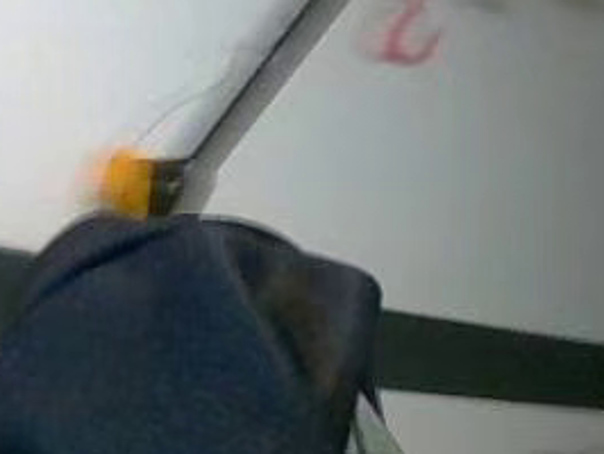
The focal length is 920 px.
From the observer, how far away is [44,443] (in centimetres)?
7.6

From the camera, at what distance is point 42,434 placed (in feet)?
0.253

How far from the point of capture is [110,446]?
0.234 ft

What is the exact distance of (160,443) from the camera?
70mm

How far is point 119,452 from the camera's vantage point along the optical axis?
70 mm

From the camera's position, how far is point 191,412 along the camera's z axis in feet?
0.239

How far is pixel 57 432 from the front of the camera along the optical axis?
0.076 meters

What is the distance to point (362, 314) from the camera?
9.9 cm
